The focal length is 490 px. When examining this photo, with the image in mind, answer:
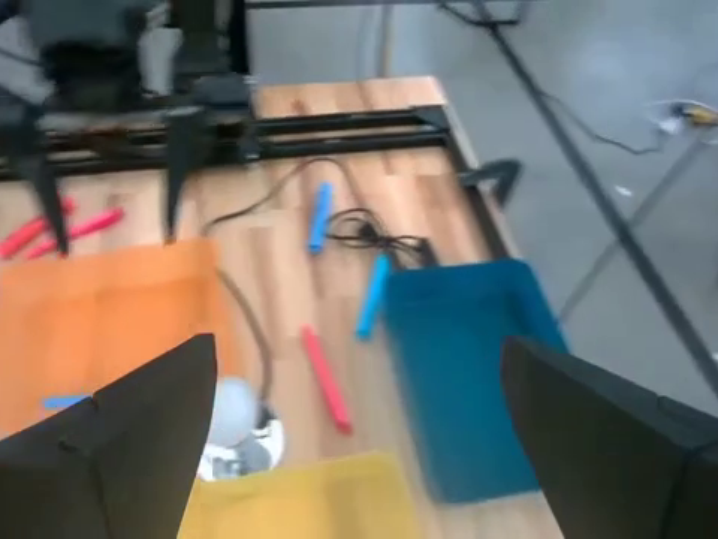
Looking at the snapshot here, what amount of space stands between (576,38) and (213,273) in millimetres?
2841

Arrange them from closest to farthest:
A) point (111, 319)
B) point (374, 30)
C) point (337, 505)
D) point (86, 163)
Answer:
point (337, 505) < point (111, 319) < point (86, 163) < point (374, 30)

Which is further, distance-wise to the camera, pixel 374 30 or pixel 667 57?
pixel 667 57

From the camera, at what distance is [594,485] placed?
0.080 m

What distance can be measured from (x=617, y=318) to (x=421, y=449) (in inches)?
57.71

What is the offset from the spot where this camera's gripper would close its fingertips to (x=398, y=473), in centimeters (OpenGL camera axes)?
(3.7, -17.8, -36.1)

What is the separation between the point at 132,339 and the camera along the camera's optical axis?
555mm

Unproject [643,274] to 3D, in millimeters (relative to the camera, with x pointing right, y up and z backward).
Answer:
(1036, -20, -1859)

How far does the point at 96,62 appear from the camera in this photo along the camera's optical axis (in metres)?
0.262

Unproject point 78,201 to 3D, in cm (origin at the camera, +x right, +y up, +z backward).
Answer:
(-40.4, 9.8, -66.2)

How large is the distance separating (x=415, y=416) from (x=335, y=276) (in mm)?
207

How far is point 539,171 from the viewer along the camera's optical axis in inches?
83.18

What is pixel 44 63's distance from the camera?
25.2 cm

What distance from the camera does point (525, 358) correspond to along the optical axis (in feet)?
0.322

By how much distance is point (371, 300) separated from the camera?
610 millimetres

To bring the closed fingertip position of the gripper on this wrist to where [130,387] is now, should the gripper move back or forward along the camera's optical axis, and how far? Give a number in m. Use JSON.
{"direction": "back", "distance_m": 0.036}

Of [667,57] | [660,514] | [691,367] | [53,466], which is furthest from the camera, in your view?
[667,57]

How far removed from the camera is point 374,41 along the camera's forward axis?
248.6 cm

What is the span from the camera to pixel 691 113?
2.408 m

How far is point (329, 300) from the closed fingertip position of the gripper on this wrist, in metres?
0.513

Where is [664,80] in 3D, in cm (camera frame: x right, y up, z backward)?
(154.1, 95.7, -259.0)

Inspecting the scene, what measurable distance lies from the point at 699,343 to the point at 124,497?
2041mm

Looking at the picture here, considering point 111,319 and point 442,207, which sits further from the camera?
point 442,207

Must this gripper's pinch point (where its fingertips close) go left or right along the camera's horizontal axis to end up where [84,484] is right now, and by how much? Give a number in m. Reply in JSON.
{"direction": "left", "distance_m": 0.031}

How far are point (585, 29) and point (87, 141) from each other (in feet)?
9.672

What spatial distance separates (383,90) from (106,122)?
64.9cm

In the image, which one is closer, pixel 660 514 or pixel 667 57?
pixel 660 514
